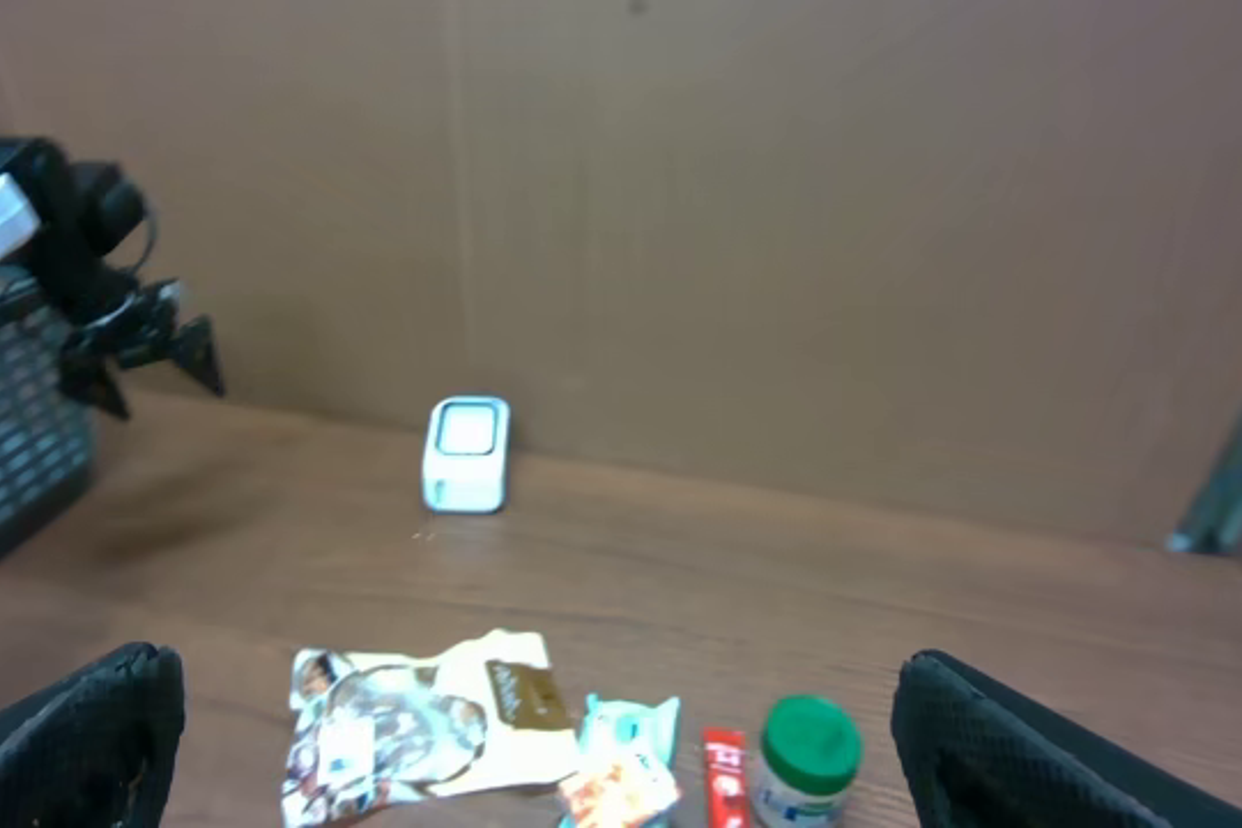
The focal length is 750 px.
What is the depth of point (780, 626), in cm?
70.9
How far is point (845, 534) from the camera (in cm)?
82.4
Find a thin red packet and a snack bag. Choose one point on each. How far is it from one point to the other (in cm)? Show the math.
Thin red packet: pixel (718, 748), depth ≈ 59.1 cm
Snack bag: pixel (422, 727), depth ≈ 59.4 cm
Offset in the image plane ≈ 23.7 cm
Depth offset = 59.4 - 59.1 = 0.3 cm
Total distance = sqrt(offset in the image plane^2 + depth offset^2) = sqrt(23.7^2 + 0.3^2) = 23.7 cm
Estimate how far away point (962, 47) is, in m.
0.629
